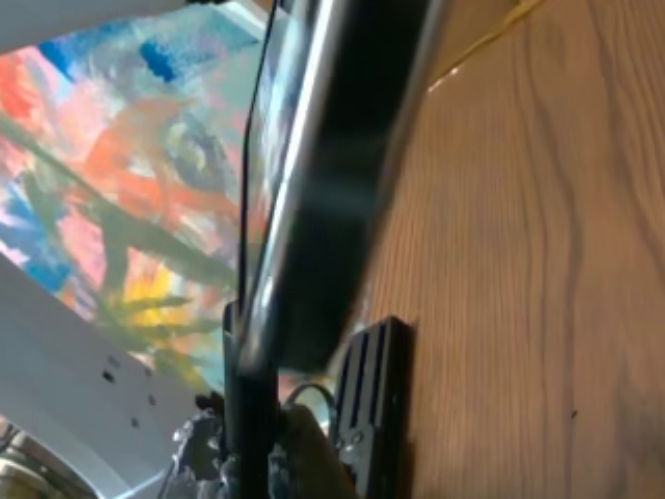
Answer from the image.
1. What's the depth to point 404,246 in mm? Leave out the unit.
665
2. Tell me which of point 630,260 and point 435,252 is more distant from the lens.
point 435,252
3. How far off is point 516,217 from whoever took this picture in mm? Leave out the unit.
560
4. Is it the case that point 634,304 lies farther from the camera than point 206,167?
no
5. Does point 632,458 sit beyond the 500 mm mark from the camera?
no
